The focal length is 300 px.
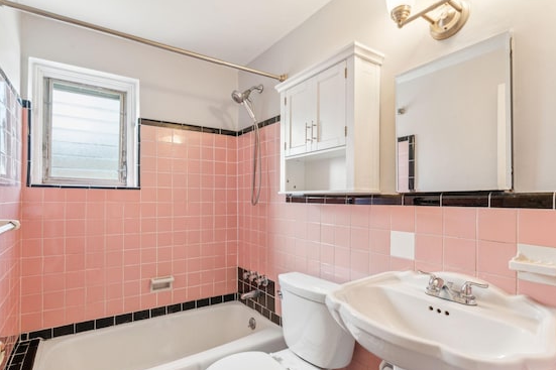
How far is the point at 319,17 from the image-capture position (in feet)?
6.08

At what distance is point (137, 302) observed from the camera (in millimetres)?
2118

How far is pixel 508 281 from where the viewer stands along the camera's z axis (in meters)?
1.04

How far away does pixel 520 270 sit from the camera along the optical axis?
0.99m

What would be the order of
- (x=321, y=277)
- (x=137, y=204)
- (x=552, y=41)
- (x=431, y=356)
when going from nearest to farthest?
(x=431, y=356) < (x=552, y=41) < (x=321, y=277) < (x=137, y=204)

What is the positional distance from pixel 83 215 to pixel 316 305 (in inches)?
63.7

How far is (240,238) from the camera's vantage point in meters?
2.55

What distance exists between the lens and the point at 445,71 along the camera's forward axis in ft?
4.02

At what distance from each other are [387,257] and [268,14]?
1.59 metres

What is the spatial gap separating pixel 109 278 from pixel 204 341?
2.81 ft

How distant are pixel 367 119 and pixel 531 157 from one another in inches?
25.2

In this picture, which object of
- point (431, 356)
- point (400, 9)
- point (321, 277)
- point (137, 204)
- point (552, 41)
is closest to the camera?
point (431, 356)

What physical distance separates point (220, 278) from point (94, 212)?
1093mm

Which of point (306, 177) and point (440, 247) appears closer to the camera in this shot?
point (440, 247)

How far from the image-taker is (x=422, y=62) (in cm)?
131

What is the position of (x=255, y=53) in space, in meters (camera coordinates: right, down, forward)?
(-0.18, -1.03, 2.39)

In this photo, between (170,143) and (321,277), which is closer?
(321,277)

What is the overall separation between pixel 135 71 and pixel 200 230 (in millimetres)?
1289

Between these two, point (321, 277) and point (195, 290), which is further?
point (195, 290)

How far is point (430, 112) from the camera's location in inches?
49.7

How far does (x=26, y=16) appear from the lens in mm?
1826

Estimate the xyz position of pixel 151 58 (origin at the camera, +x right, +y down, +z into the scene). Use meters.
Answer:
(-0.95, -0.94, 2.24)

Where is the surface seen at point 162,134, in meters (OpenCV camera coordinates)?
(-0.88, -0.38, 2.25)
